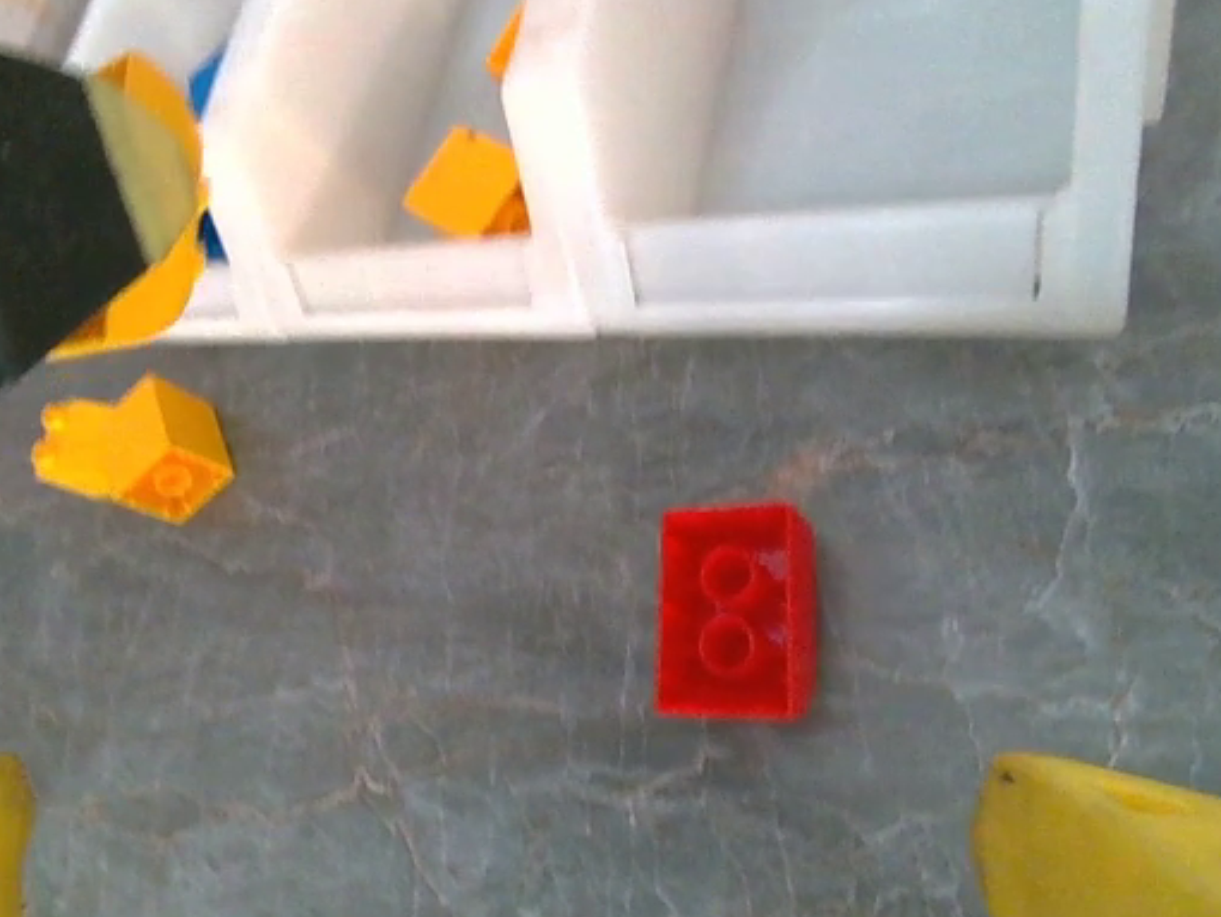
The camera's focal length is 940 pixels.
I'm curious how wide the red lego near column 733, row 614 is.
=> 3.5 cm
